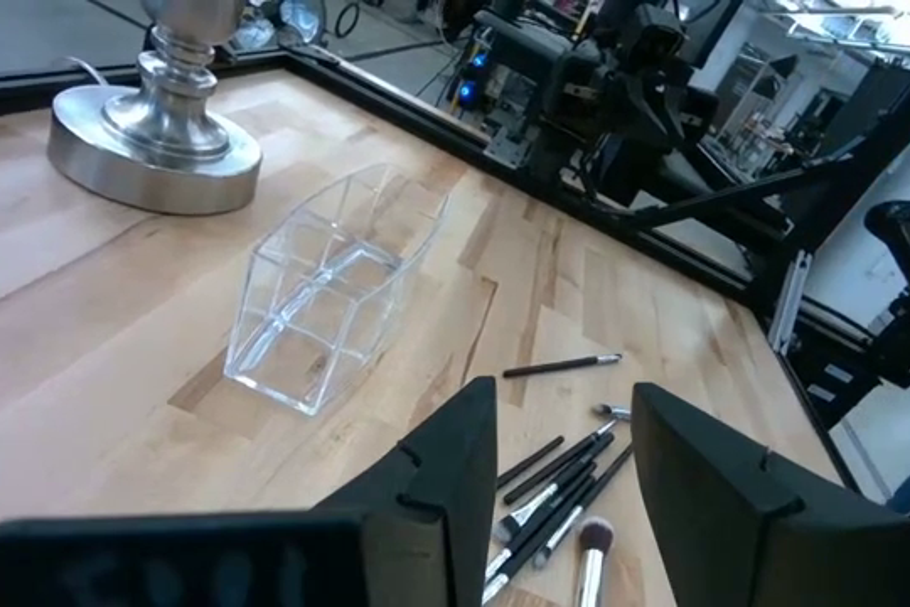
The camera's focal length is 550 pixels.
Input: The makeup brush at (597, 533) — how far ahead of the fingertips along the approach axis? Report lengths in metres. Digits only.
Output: 0.122
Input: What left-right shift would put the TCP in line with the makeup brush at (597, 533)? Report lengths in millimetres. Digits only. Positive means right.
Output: +27
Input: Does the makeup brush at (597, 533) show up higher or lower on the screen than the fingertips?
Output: lower
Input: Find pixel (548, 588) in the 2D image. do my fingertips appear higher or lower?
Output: higher
